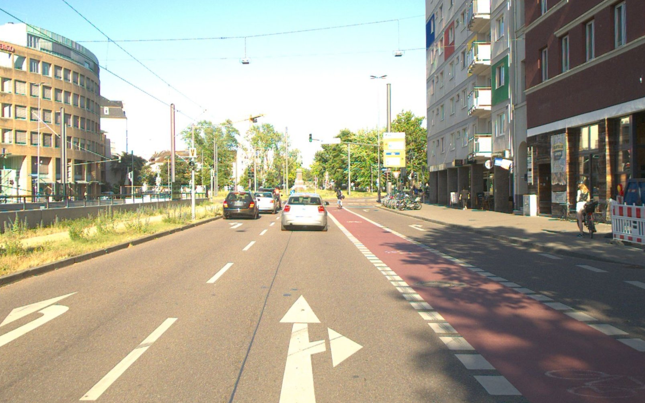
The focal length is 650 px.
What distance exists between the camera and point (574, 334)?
7.09 metres

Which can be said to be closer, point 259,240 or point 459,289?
point 459,289

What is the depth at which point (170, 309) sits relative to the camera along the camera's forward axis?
8160mm

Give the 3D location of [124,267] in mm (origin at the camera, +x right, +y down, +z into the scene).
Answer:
(-3805, 1201, 12531)

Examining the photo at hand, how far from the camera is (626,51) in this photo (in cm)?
2330

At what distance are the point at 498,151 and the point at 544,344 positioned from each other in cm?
3463

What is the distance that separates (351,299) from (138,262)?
19.9 feet

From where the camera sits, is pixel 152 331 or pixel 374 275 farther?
pixel 374 275

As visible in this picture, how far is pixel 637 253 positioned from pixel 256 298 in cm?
1088

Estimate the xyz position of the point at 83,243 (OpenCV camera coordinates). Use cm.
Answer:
(-553, 94, 1511)

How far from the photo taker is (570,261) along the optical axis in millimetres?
15793

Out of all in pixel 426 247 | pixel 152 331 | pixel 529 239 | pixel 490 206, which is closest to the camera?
pixel 152 331

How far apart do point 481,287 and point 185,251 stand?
26.3ft

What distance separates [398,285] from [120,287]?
14.4 feet

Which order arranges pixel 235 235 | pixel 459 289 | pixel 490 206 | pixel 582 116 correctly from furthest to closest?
pixel 490 206 > pixel 582 116 > pixel 235 235 > pixel 459 289

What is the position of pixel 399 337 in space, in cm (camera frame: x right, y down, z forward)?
(80, 135, 680)

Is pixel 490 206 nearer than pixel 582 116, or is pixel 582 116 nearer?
pixel 582 116

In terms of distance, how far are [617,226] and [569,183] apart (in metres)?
11.5

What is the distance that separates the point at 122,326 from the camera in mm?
7186

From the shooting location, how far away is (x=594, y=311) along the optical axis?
8292 millimetres

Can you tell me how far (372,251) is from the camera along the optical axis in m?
16.9

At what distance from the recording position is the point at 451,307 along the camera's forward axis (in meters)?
8.64

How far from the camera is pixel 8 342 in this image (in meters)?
6.33
